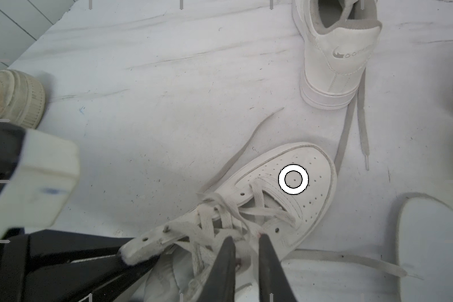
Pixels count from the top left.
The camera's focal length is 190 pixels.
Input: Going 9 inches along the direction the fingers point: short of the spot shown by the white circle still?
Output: no
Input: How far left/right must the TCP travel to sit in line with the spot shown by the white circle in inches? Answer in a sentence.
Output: The off-center distance of the spot shown by the white circle from the gripper centerline is 1.8 inches to the right.
